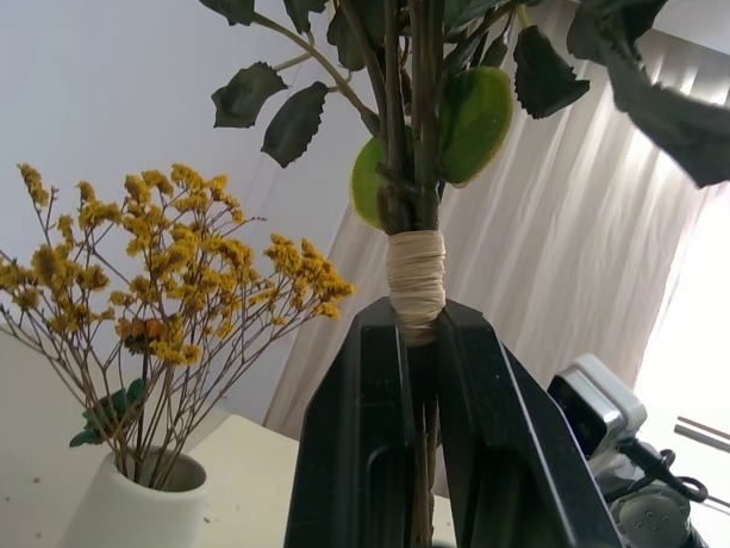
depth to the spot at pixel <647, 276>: 55 inches.
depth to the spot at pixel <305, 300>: 12 inches.
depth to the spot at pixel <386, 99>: 4 inches.
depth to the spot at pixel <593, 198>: 55 inches.
